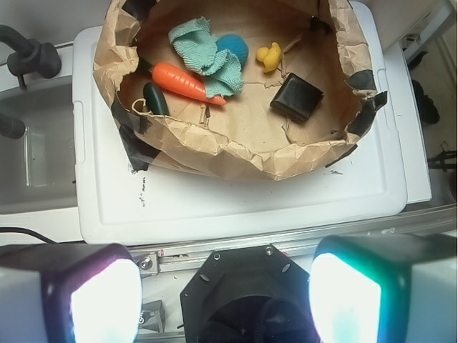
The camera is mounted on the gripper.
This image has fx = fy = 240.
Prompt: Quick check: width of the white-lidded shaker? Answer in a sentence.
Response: The camera can't see the white-lidded shaker from here.

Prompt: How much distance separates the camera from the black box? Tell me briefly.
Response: Roughly 277 mm.

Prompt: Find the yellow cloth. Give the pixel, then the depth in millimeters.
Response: I don't see the yellow cloth anywhere in the frame.

